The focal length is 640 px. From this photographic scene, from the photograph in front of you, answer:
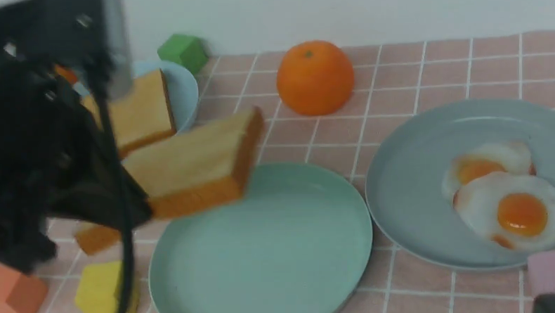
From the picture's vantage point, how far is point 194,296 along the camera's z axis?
0.52 metres

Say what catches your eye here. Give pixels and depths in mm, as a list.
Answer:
- orange (315, 76): 597 mm
- green block (183, 52): 731 mm

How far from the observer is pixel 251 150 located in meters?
0.43

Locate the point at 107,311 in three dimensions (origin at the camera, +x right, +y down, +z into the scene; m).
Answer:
(-0.134, 0.124, 0.513)

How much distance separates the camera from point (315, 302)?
0.48 meters

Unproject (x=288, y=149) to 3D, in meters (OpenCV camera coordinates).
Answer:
(0.011, -0.007, 0.617)

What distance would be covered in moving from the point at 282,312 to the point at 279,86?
9.21 inches

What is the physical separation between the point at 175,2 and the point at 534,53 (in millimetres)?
385

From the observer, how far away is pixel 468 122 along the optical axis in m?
0.57

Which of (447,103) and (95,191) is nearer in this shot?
(95,191)

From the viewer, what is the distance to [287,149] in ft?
2.02

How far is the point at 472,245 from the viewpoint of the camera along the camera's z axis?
0.48 m

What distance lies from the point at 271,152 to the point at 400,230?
6.69 inches

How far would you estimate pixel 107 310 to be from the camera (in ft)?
1.68

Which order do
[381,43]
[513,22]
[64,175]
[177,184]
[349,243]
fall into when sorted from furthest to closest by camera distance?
[381,43] → [513,22] → [349,243] → [177,184] → [64,175]

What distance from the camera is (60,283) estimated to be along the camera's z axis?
1.884ft

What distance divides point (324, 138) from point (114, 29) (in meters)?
0.33

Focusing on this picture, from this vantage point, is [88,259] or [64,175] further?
[88,259]
